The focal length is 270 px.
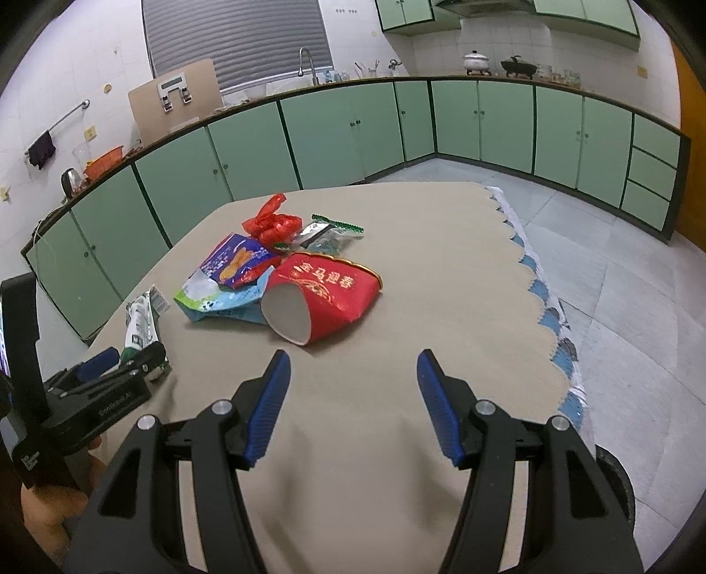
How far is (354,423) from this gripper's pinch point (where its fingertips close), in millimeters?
49

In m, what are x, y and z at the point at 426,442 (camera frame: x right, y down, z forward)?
(0.040, 0.087, 0.132)

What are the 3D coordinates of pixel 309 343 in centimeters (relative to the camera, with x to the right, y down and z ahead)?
(-3.6, 4.2, 20.4)

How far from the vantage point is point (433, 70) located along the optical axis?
197.1cm

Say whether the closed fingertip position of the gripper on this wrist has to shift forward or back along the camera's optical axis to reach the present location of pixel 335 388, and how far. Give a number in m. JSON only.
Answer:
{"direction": "forward", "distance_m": 0.042}

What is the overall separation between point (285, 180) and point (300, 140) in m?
0.259

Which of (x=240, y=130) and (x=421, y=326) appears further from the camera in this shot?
(x=240, y=130)

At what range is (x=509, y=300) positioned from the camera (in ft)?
0.639

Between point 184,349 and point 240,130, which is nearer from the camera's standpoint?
point 184,349

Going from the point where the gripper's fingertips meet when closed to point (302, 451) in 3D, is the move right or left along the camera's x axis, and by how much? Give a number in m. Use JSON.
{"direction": "left", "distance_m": 0.033}

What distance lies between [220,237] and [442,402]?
41.4 cm

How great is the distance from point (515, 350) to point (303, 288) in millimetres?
153

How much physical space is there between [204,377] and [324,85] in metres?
1.706

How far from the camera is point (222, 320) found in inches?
9.54

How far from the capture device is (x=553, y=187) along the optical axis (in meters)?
1.420

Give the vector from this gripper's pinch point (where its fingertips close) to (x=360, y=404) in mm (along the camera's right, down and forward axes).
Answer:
(2, 36, 30)

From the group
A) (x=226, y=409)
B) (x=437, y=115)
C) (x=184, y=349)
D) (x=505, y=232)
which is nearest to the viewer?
(x=226, y=409)

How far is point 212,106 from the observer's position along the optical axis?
1.145 m

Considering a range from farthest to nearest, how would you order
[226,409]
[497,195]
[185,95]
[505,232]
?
[185,95] → [497,195] → [505,232] → [226,409]

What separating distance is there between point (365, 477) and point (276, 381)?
0.083 meters

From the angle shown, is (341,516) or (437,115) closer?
(341,516)

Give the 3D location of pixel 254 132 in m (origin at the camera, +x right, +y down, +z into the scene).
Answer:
(-0.550, -0.851, 1.224)

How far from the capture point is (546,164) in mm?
1377

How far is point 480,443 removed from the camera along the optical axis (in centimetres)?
6.2

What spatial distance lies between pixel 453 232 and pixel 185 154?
1389mm

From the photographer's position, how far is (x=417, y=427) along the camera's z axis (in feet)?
0.461

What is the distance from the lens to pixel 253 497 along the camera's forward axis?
0.117m
